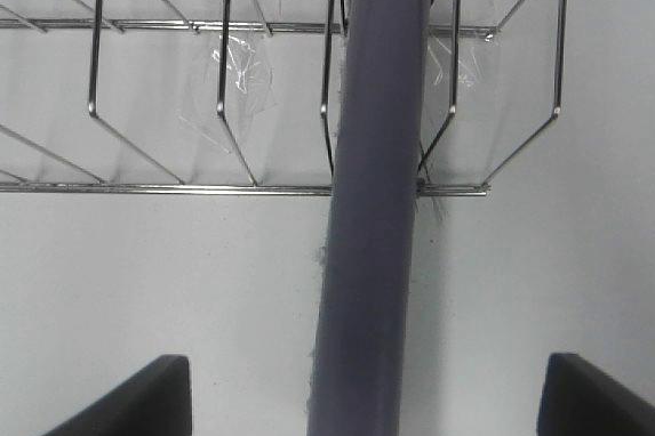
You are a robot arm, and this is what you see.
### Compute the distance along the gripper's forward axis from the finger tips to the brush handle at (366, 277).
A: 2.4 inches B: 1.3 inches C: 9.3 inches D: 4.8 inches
A

